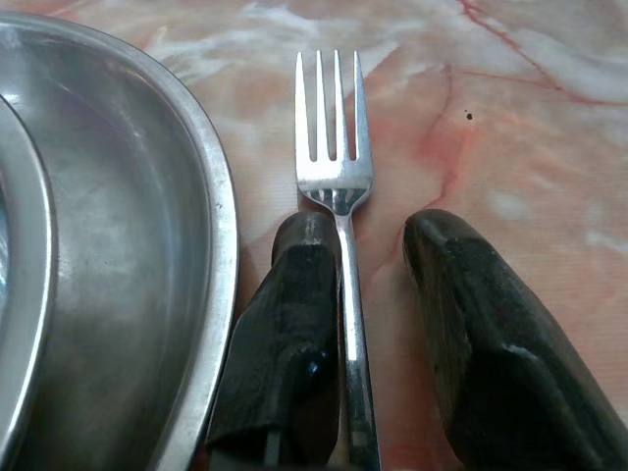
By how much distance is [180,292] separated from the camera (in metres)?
0.097

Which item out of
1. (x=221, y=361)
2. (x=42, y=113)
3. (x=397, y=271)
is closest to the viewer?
(x=221, y=361)

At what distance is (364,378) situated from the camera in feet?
0.294

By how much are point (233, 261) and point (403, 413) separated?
0.050 m

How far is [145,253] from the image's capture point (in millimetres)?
105

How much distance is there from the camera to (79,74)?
0.407 ft

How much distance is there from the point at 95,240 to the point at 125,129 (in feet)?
0.121

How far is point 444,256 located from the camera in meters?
0.076

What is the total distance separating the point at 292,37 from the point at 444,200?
4.15 inches

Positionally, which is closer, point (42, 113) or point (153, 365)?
point (153, 365)

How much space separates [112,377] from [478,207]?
0.111 metres

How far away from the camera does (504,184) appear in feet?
0.421

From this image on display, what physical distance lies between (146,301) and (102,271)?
1.6 centimetres

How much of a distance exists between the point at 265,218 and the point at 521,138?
9.6cm

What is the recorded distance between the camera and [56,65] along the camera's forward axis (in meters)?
0.125

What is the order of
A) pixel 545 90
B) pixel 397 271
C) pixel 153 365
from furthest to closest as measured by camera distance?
pixel 545 90 > pixel 397 271 > pixel 153 365

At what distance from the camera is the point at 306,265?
77 millimetres

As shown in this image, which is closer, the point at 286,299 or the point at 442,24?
the point at 286,299

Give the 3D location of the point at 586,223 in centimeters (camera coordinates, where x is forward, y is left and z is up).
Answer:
(12.0, -8.4, 0.1)

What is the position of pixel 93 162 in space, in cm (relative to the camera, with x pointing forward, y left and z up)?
(12.3, 6.8, 2.0)

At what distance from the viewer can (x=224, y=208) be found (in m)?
0.084

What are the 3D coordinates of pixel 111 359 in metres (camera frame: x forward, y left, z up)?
(0.090, 0.046, -0.030)

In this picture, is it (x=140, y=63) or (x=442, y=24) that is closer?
(x=140, y=63)
